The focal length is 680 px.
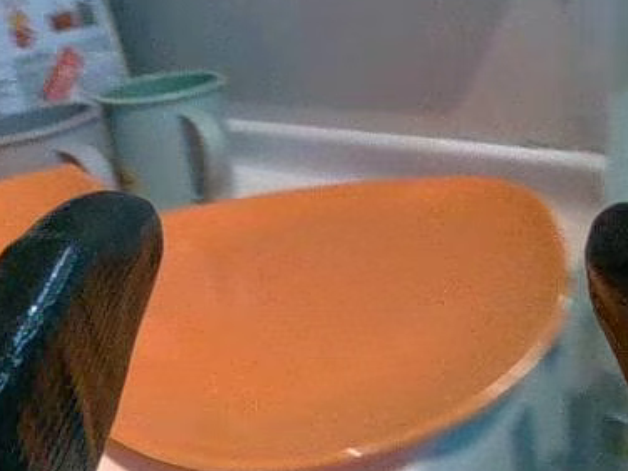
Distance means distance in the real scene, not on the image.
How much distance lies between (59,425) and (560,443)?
35.7 centimetres

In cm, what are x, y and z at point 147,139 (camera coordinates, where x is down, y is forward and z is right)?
(-5.8, 40.7, -10.1)

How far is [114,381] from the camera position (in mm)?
88

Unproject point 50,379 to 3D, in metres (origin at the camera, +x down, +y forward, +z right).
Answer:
(0.014, 0.068, -0.026)

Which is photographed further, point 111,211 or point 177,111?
point 177,111

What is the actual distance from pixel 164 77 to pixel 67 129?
4.31 inches

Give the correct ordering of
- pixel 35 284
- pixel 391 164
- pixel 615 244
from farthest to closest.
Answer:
pixel 391 164, pixel 615 244, pixel 35 284

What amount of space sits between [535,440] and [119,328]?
299 millimetres

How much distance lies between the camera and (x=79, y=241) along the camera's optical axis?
0.079 meters

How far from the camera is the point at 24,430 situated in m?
0.064

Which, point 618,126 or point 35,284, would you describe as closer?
point 35,284

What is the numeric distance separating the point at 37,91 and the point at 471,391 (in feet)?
1.176

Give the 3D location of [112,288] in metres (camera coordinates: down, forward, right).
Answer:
(0.006, 0.084, -0.025)

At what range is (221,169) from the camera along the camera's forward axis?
42.8 centimetres

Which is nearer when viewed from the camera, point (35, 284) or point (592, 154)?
point (35, 284)

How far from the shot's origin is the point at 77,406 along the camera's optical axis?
7.6 cm

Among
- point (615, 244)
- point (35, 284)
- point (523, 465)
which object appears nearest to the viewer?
point (35, 284)

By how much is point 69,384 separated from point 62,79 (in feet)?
1.418

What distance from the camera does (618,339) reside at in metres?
0.096

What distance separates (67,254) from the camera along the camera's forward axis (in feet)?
0.249

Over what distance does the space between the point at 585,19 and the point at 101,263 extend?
0.991ft

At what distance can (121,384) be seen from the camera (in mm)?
91

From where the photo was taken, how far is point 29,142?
0.362 m
